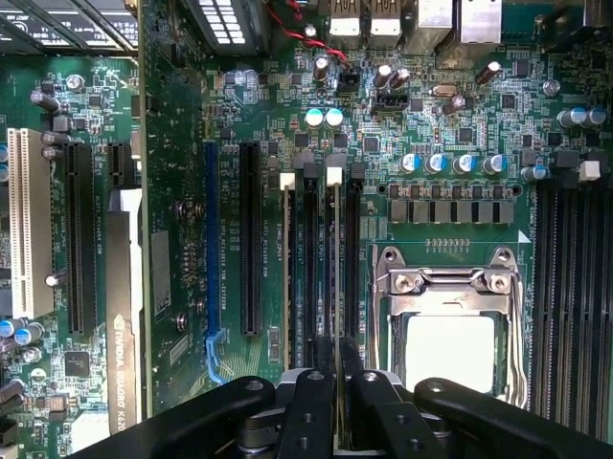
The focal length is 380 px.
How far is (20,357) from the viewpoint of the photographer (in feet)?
0.604

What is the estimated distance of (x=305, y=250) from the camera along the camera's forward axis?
0.181 metres

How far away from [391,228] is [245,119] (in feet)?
0.288

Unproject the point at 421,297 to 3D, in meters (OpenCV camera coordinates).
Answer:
(0.055, 0.031, 0.180)

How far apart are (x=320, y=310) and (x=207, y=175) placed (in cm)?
8.3

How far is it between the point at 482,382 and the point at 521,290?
0.049 meters

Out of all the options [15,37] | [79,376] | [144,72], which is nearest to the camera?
[144,72]

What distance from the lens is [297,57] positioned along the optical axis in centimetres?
18.0

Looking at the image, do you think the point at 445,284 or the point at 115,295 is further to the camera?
the point at 445,284

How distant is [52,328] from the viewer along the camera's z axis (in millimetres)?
184

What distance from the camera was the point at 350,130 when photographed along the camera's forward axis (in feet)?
0.595

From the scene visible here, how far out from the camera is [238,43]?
0.544ft

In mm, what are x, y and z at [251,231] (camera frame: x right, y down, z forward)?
(-26, -1, 181)

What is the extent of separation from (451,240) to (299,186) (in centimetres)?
7.9

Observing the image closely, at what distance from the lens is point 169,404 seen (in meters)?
0.128

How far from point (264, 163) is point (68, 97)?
10.0 cm

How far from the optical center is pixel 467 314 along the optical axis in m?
0.180

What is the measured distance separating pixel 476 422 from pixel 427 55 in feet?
0.525

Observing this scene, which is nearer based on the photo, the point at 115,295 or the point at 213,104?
the point at 115,295

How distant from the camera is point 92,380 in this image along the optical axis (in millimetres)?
186

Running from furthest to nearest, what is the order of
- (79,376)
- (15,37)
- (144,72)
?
(79,376) → (15,37) → (144,72)

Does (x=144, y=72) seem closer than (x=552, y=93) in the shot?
Yes

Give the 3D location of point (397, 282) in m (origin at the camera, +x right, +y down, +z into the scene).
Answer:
(0.043, 0.023, 0.180)
